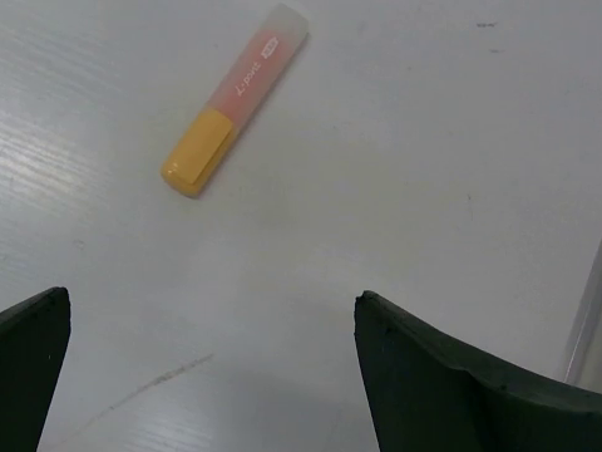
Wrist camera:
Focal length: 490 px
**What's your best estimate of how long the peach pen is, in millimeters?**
About 124 mm

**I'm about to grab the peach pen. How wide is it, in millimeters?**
About 24 mm

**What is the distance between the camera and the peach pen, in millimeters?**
About 265 mm

